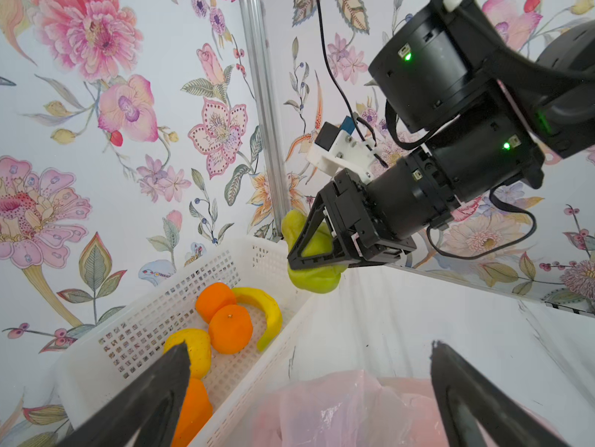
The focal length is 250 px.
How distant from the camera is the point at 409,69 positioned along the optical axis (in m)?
0.149

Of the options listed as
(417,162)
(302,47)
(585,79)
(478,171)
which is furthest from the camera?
(302,47)

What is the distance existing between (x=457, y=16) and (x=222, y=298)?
467mm

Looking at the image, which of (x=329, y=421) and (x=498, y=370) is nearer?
(x=329, y=421)

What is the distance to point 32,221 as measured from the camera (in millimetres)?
342

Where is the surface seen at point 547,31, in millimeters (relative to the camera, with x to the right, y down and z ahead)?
(374, -268, 348)

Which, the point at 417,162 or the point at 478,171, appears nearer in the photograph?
the point at 478,171

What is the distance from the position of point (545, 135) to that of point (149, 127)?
1.685 feet

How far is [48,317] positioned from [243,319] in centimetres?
26.5

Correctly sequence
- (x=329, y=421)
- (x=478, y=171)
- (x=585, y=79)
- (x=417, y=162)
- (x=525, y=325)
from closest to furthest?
(x=585, y=79), (x=478, y=171), (x=417, y=162), (x=329, y=421), (x=525, y=325)

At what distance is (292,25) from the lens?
53.8 centimetres

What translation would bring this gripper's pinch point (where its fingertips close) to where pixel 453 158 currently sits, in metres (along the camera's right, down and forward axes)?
(0.102, -0.090, 0.069)

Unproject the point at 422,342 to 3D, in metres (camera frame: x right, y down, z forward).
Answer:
(0.214, 0.191, 0.420)

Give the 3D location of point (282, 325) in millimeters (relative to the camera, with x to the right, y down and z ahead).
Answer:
(-27, 179, 477)

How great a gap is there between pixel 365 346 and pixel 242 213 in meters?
0.417

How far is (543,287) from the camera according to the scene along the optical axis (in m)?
0.500

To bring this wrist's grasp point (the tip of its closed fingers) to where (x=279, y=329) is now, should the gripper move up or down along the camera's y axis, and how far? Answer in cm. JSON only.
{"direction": "down", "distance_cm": 13.0}

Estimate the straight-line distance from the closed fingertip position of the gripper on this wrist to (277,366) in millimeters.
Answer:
363

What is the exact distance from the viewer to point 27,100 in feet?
1.048

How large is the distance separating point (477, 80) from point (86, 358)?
0.530 meters

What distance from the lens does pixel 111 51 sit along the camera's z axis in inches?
14.91

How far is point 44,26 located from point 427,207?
0.481m

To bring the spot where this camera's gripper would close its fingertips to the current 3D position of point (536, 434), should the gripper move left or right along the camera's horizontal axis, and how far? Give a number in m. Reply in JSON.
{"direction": "right", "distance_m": 0.050}

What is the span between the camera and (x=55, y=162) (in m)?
0.351

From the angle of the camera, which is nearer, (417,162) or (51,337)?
(417,162)

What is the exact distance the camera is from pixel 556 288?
489mm

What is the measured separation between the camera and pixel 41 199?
13.59 inches
